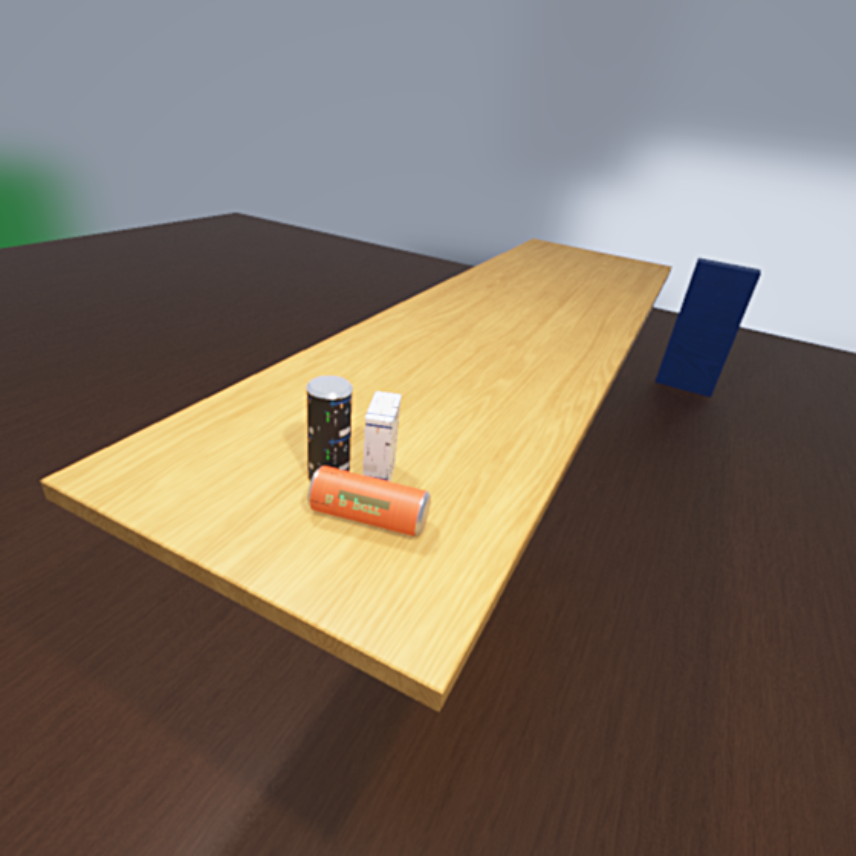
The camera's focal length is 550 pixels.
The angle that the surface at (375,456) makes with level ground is 90 degrees.
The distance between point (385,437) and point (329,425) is 67 millimetres.
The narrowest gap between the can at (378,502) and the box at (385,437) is 19 millimetres.
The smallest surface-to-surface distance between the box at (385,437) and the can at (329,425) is 20 millimetres.
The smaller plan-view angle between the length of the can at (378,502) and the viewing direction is 79 degrees.
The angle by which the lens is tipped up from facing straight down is 59 degrees.
